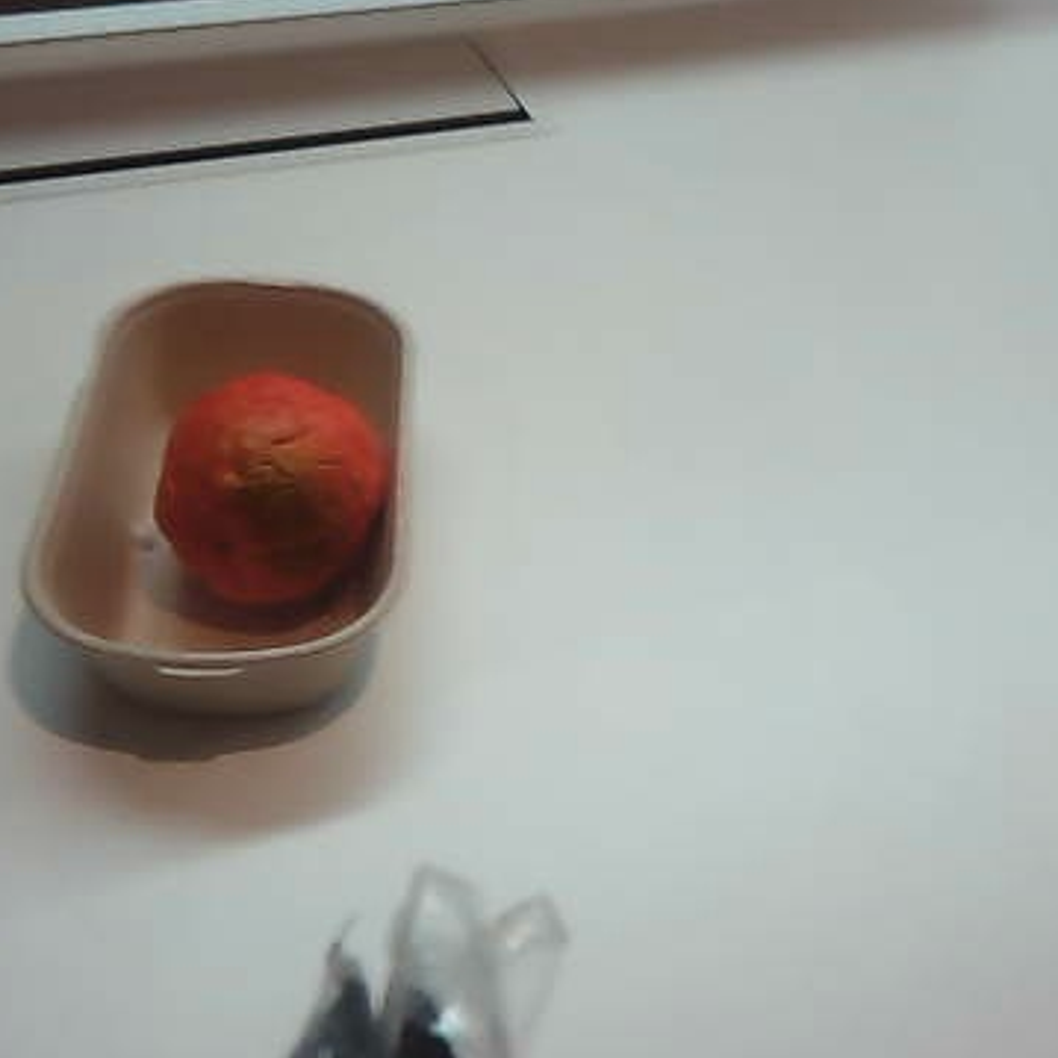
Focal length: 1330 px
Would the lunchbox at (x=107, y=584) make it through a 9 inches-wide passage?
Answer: yes
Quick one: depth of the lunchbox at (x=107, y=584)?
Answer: Close to 44 centimeters.
